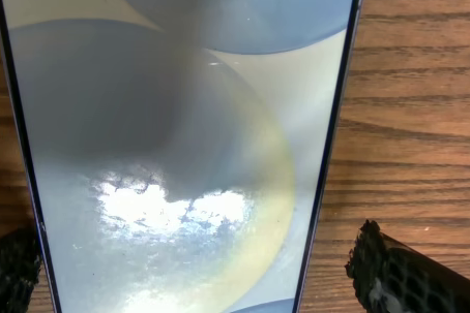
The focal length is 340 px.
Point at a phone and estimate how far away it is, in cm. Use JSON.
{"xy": [177, 40], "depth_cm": 7.5}
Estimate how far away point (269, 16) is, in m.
0.075
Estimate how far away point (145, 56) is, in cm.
7.5
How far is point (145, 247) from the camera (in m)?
0.095
